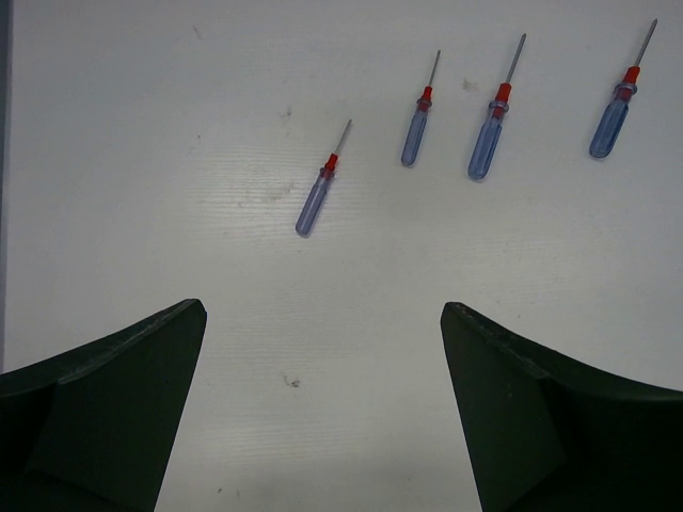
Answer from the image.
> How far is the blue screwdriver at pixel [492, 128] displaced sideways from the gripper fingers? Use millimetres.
160mm to the right
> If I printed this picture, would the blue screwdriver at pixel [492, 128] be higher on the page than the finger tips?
yes
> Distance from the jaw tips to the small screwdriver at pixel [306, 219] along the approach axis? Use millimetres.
210mm
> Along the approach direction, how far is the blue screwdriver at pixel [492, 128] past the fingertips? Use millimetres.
289mm
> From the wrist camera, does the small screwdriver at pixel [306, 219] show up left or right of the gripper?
left
